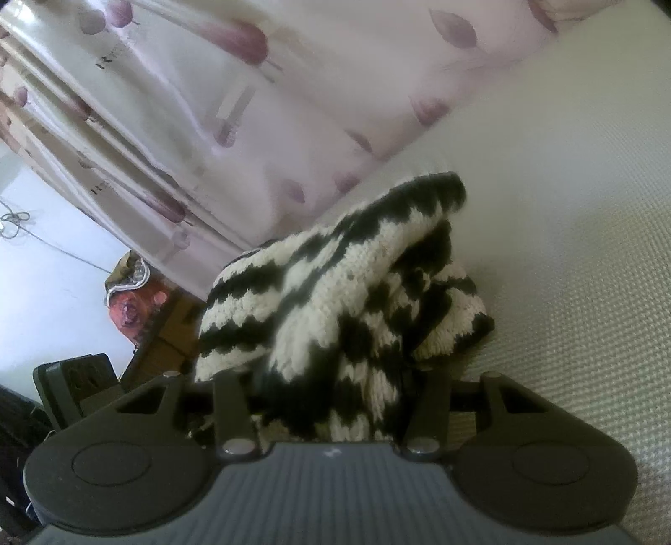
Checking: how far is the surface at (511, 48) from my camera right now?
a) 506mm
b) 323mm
b) 323mm
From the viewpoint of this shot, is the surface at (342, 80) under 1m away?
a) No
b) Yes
b) Yes
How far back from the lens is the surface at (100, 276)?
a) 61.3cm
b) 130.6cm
b) 130.6cm
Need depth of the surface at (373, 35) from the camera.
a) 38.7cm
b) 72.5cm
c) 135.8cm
a) 38.7cm
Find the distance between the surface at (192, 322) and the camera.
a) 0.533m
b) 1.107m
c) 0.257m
b) 1.107m
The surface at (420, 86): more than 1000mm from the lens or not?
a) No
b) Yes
a) No
